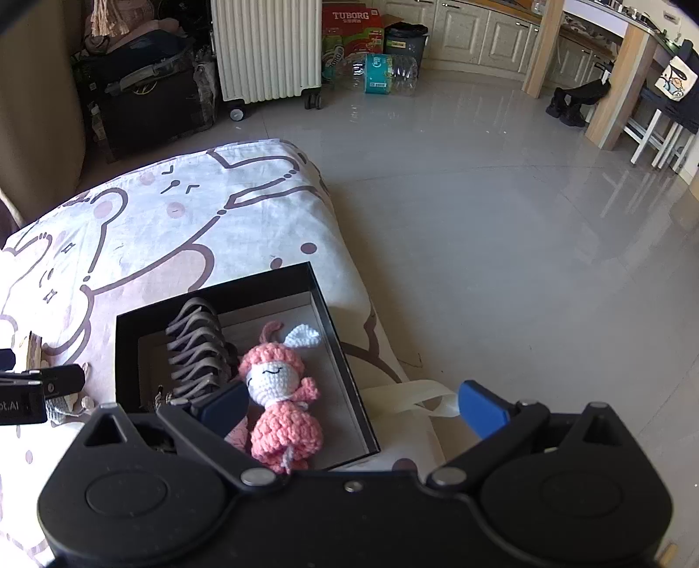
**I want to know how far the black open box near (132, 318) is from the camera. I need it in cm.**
25.6

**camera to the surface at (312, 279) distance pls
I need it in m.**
0.287

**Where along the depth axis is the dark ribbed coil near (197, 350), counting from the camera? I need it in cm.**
24.9

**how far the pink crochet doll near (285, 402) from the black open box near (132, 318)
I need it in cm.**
16.9

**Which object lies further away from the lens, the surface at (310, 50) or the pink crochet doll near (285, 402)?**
surface at (310, 50)

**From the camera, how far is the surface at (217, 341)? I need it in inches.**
10.1

